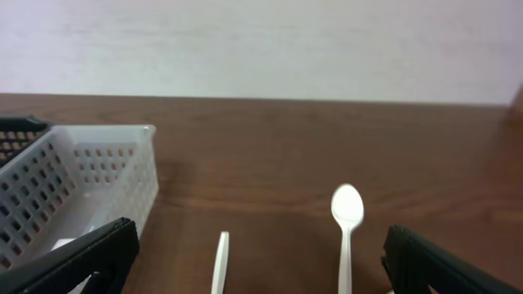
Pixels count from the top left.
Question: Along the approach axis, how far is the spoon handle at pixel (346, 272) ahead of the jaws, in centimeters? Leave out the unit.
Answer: 11.3

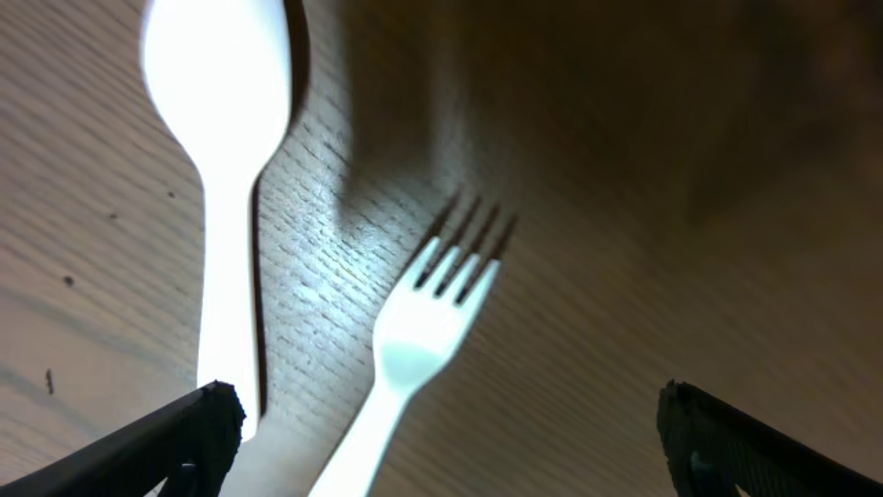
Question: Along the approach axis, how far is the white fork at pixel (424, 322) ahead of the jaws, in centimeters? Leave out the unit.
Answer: 3.8

